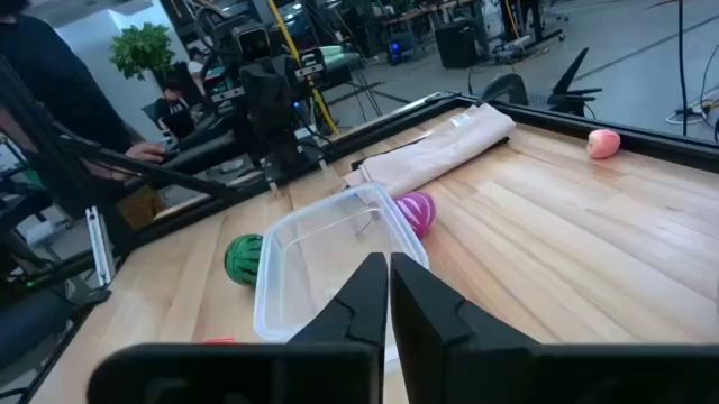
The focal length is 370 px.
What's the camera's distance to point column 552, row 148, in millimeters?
Roughly 474 millimeters.
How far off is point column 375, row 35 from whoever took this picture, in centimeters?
Depth: 564.0 centimeters.
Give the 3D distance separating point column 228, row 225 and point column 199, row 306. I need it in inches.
Around 8.8 inches, point to point.
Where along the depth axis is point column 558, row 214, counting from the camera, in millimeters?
The depth is 354 millimeters.
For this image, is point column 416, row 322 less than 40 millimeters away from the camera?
No
